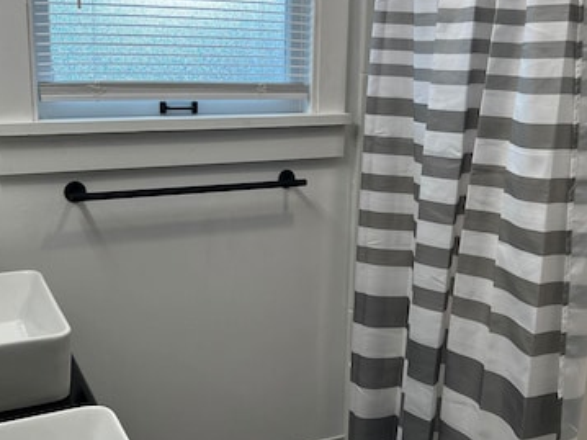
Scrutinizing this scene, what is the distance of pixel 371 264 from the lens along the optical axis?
1755 mm

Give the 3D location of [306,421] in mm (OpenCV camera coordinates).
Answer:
(37, 567, 2120)

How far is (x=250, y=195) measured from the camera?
1.88m

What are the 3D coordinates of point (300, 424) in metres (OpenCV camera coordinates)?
(0.02, 0.57, 2.11)

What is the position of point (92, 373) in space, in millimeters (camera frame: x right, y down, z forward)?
(-479, 366, 1799)

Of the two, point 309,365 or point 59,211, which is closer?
point 59,211

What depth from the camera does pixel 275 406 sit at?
2.06m

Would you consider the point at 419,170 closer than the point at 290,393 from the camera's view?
Yes

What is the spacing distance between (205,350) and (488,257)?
32.4 inches

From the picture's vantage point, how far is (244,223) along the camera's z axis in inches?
74.3

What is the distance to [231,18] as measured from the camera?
5.84 ft

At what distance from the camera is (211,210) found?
184 cm

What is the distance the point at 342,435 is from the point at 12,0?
1.44 metres

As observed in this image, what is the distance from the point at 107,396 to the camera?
1.83 metres

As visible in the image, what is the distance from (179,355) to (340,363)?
0.48 m

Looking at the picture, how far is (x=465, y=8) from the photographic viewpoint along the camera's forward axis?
1.41 m

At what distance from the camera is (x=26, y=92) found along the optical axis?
157cm

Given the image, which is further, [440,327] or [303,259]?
[303,259]

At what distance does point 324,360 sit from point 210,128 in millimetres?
746

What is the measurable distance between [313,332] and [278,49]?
2.49ft

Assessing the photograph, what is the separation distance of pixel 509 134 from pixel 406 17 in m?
0.46
